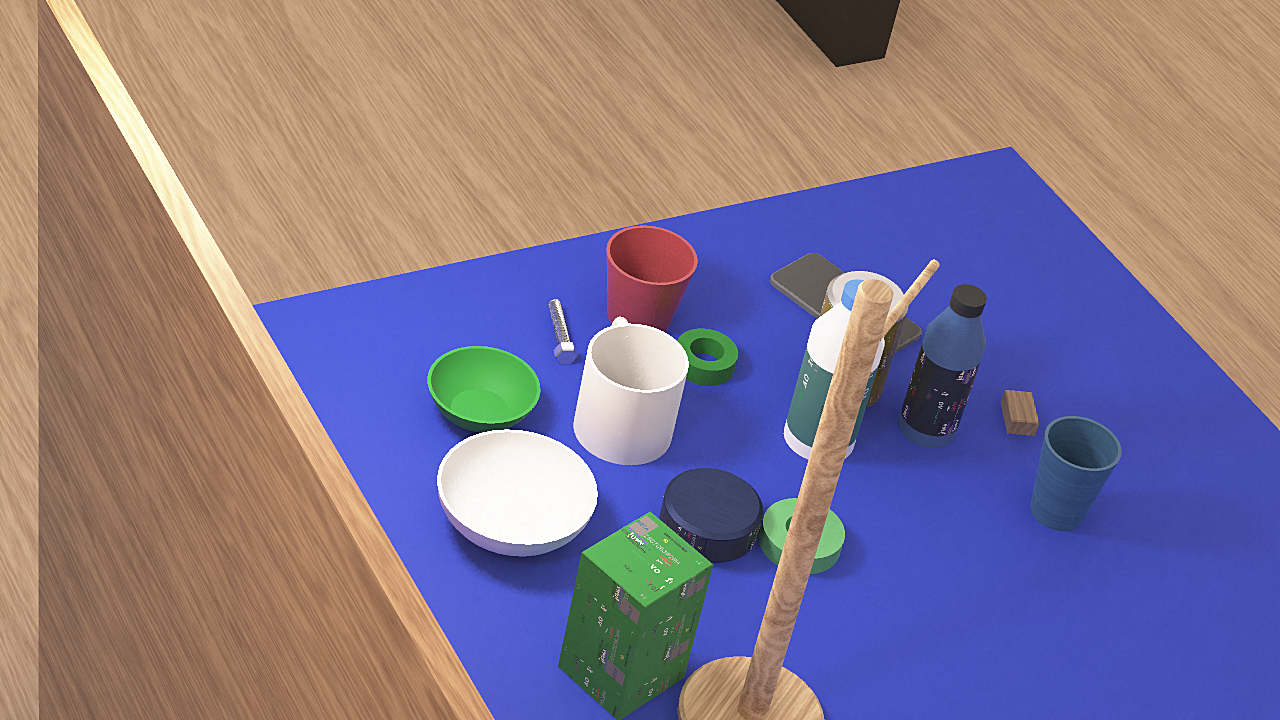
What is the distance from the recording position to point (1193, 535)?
218.3 cm

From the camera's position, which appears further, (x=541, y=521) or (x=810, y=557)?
(x=541, y=521)

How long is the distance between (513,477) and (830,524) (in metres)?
0.27

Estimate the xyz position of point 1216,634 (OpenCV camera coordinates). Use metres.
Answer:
(0.492, 0.234, 2.094)

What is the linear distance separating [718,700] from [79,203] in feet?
2.08

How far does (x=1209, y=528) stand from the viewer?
2193 millimetres

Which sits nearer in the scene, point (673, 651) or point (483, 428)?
point (673, 651)

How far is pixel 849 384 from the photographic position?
1.68 meters

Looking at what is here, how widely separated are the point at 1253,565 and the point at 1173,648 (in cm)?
14.4

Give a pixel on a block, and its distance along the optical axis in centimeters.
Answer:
[1019, 413], 224.1 centimeters

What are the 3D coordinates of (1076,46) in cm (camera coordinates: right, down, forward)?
(71.7, -51.5, 403.3)

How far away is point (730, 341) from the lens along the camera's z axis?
2.25 metres

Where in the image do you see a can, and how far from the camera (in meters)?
[713,512], 2.056 meters

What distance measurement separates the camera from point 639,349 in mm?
2156

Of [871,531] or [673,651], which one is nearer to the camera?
[673,651]

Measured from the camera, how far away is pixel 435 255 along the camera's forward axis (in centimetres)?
337.1

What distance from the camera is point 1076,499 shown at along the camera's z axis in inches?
83.67

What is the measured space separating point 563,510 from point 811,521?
34.9 centimetres

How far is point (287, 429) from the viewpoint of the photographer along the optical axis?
1.58 meters
